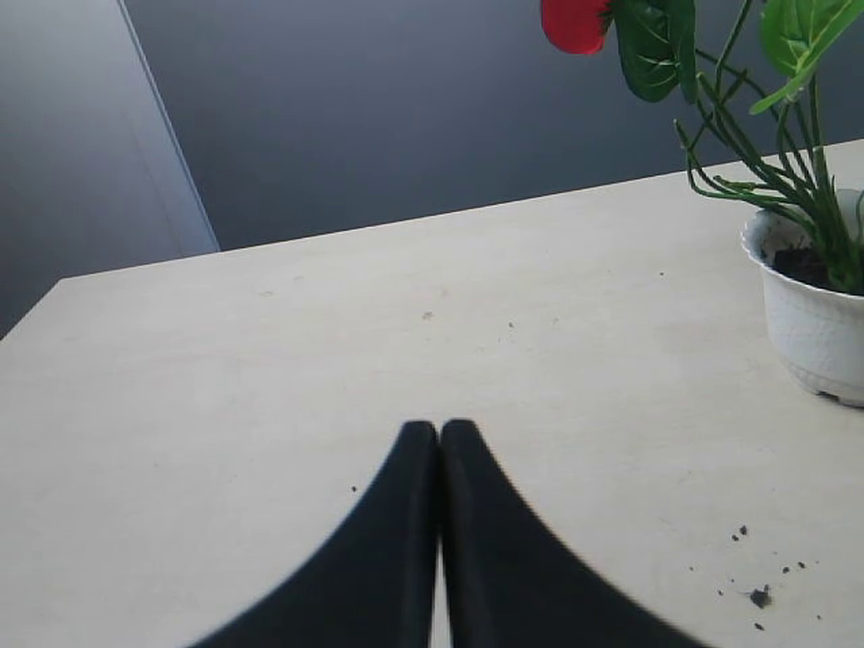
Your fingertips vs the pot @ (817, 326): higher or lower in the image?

Lower

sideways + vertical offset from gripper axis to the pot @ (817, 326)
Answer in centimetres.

Right: 21.0 centimetres, down: 7.3 centimetres

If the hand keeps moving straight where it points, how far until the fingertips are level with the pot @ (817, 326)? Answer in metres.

0.237 metres

